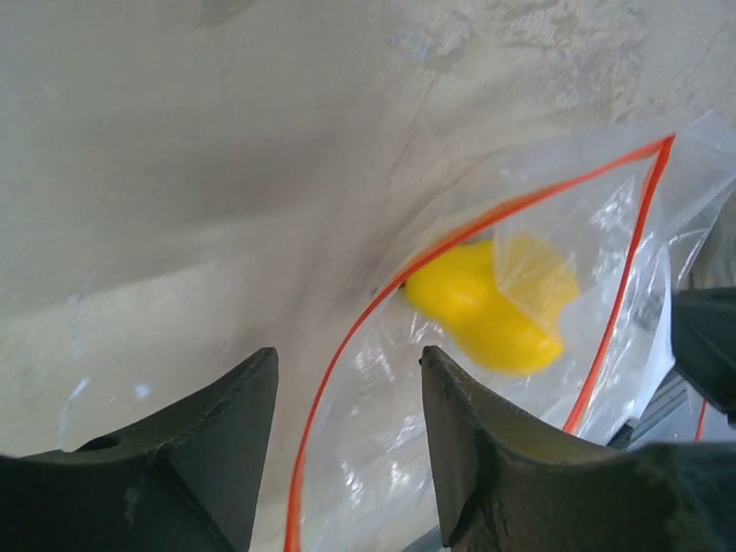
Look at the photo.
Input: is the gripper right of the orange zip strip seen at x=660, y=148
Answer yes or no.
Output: No
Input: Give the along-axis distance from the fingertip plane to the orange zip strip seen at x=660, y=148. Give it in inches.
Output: 8.8 in
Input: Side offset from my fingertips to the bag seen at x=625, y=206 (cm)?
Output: Right: 20.5 cm
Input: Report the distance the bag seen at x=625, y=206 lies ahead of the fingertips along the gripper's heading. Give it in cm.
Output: 19.3 cm
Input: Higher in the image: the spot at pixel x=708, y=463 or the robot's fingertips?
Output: The robot's fingertips
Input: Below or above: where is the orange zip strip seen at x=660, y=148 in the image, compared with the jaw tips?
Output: Above
